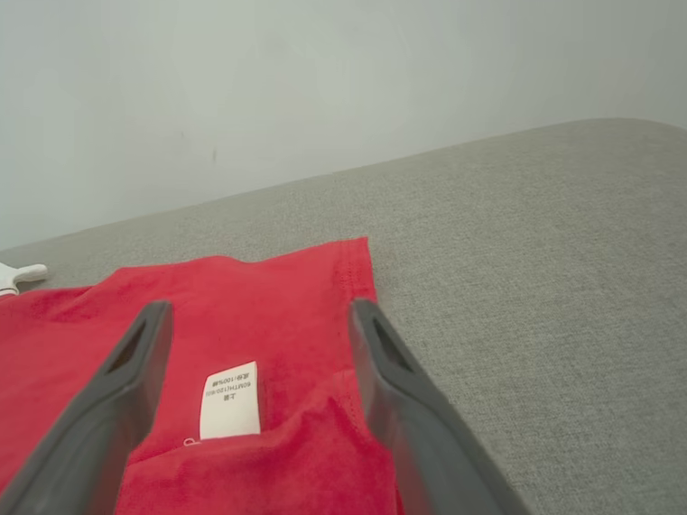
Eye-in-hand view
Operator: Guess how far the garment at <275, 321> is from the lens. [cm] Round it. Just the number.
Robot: 23
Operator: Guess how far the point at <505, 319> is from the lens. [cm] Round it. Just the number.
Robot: 23
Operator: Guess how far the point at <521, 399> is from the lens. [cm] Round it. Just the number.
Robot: 19
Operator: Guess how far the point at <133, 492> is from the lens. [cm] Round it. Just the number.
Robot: 17
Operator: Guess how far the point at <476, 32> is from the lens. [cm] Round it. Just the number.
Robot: 52
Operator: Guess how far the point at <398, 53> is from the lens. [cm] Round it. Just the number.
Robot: 52
